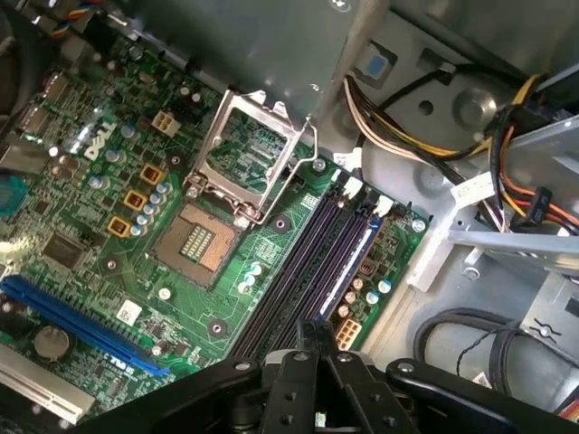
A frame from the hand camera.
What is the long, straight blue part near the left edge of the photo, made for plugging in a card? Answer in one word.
Slot
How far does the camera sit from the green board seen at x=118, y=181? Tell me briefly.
22cm.
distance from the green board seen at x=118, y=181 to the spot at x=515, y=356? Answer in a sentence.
It comes to 28cm.
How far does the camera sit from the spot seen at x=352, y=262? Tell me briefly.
Depth: 20cm.
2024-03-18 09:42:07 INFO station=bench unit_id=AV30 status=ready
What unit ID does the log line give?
The log line gives the unit ID as AV30.
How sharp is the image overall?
Slightly soft and grainy
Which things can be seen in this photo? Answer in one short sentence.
A green circuit board, an open metal bracket, memory slots, bundled cables, a metal case and a black gripper are in view.
